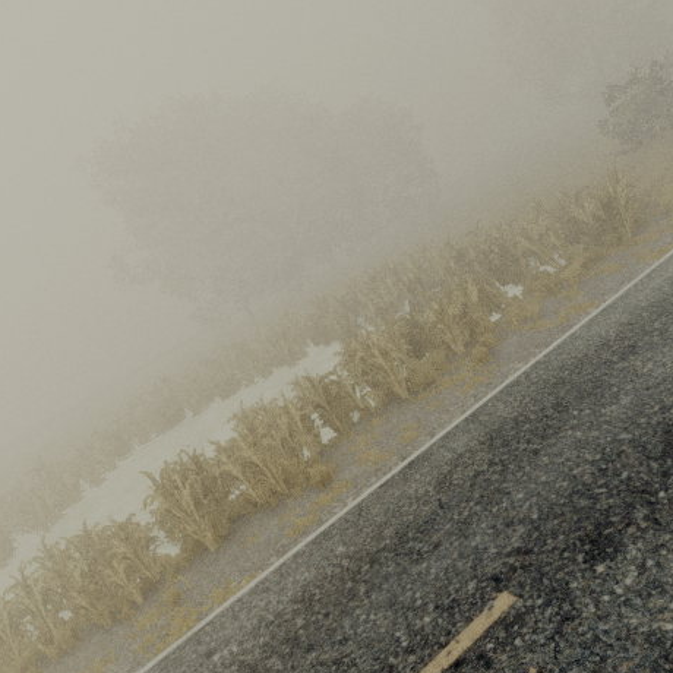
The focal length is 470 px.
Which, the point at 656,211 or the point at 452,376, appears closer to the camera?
the point at 452,376

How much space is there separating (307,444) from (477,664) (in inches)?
265

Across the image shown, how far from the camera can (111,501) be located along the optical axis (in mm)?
18277

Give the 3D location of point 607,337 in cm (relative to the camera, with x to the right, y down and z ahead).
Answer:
(513, 5, 904)

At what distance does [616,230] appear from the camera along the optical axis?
46.6 ft

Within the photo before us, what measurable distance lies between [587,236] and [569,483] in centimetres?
1104

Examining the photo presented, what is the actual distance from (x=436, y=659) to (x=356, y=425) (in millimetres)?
7176

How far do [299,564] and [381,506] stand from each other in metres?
1.61

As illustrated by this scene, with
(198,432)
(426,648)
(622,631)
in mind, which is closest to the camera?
(622,631)

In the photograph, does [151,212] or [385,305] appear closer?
[385,305]

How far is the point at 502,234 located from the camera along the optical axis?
17422 mm

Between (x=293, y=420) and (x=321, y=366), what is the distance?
9.86m

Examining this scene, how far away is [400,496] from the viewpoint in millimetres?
7589

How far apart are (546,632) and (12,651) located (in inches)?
414

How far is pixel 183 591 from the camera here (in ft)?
27.8

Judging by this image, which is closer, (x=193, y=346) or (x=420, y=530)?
(x=420, y=530)

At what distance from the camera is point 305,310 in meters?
32.3

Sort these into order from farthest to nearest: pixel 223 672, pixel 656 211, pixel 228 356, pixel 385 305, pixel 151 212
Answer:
1. pixel 151 212
2. pixel 228 356
3. pixel 385 305
4. pixel 656 211
5. pixel 223 672

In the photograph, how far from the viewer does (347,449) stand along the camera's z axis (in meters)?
10.6

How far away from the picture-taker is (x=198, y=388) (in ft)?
74.8
